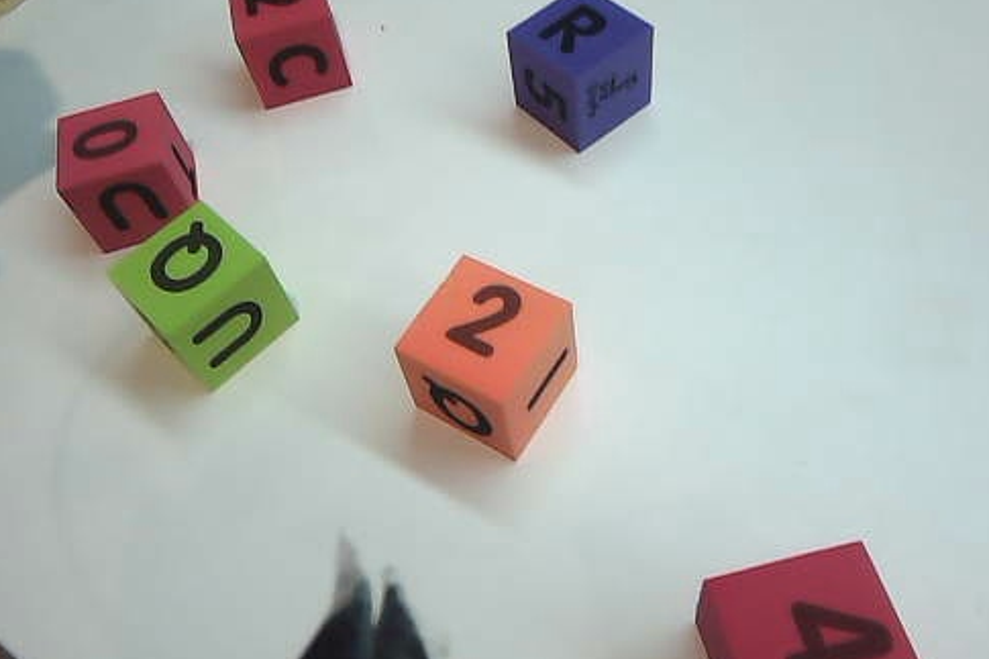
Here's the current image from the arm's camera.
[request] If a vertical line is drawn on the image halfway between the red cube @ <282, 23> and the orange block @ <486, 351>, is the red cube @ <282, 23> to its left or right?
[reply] left
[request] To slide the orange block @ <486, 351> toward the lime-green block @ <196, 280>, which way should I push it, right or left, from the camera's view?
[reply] left
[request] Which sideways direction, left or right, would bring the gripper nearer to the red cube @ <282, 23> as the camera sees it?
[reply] left
